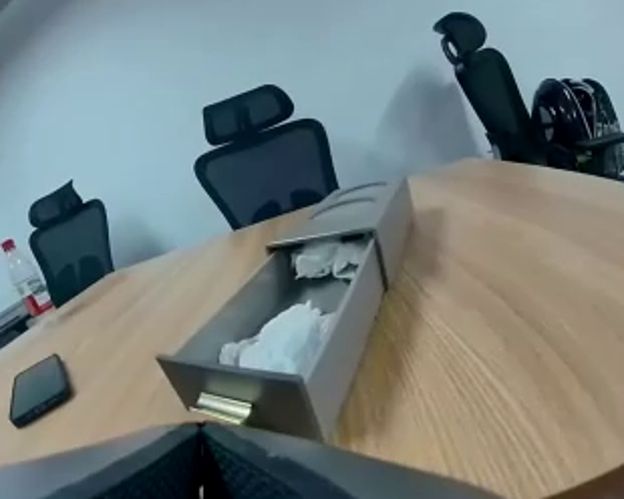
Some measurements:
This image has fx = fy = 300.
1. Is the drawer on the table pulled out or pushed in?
Pulled out
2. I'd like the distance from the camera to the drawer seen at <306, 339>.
around 224 millimeters
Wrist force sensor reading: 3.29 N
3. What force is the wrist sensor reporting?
3.29 N
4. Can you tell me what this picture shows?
A grey box with a sliding drawer and crumpled white material inside sits on a wooden table, with a phone, a bottle and black mesh office chairs around it.
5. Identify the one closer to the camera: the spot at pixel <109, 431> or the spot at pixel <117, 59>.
the spot at pixel <109, 431>
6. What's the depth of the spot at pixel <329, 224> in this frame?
around 331 millimeters
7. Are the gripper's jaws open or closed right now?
They look closed
